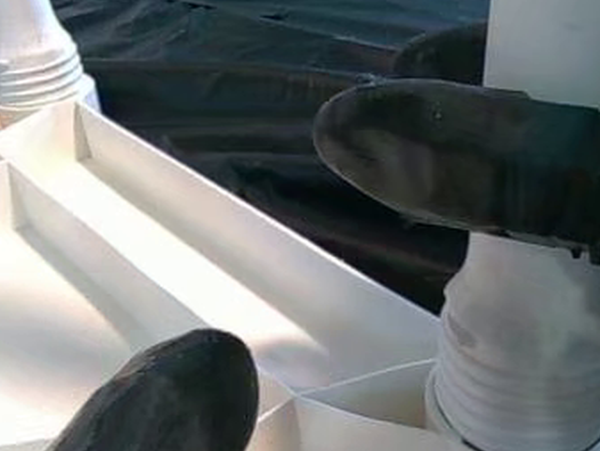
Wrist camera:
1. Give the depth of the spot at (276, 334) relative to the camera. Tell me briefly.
Estimated at 24 cm.
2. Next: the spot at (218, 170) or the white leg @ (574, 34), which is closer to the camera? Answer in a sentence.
The white leg @ (574, 34) is nearer.
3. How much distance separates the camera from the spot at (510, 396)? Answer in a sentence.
Its depth is about 16 cm.
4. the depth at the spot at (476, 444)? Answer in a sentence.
It's roughly 16 cm from the lens.
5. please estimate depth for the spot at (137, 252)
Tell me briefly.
Around 28 cm.
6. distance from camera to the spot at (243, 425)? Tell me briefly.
Roughly 10 cm.
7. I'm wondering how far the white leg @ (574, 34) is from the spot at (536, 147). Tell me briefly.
roughly 2 cm
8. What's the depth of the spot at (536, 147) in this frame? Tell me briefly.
Depth: 12 cm.
